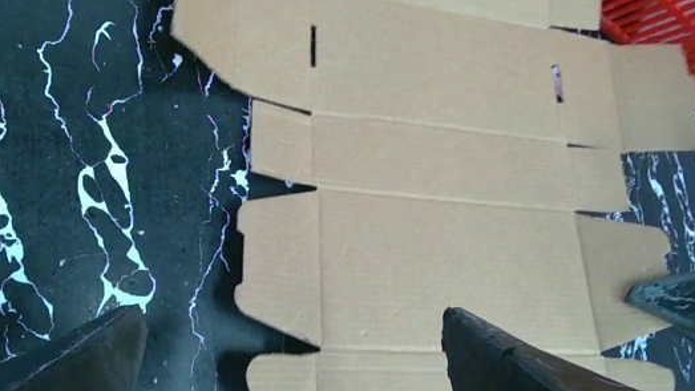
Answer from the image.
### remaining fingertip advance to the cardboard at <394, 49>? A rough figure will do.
Roughly 227 millimetres

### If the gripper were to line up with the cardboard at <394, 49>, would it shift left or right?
Right

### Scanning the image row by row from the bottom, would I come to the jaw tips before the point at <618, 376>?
No

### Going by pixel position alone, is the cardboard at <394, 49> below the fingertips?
No

